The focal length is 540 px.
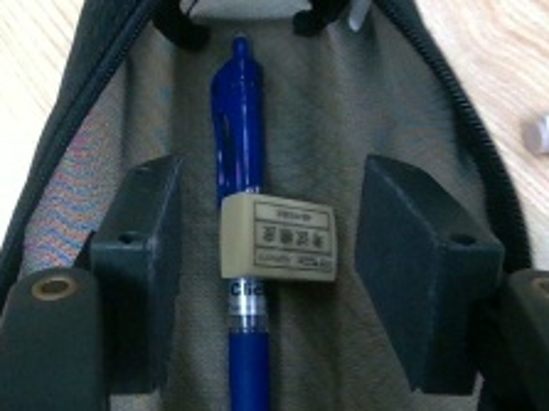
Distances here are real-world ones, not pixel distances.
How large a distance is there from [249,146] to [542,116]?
96 mm

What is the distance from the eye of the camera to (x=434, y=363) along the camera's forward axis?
0.260 feet

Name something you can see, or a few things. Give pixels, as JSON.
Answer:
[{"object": "open black pencil case", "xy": [104, 116]}]

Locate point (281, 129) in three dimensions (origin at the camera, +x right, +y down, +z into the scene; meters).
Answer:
(0.002, -0.025, 0.177)

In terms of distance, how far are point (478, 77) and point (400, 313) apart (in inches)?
4.90

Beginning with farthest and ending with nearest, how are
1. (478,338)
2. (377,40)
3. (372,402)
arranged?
1. (377,40)
2. (372,402)
3. (478,338)

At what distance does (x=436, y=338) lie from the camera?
7.8cm

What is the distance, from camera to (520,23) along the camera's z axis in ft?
0.618

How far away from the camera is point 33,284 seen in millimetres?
69

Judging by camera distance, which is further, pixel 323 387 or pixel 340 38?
pixel 340 38

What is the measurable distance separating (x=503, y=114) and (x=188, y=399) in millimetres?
134

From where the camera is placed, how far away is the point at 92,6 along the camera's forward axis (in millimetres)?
116

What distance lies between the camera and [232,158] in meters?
0.167

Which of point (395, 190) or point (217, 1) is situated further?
point (217, 1)

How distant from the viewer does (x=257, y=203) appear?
14.9 cm

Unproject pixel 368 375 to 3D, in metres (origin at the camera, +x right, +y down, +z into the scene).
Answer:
(0.027, 0.049, 0.162)

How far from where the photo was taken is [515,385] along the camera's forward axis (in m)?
0.067
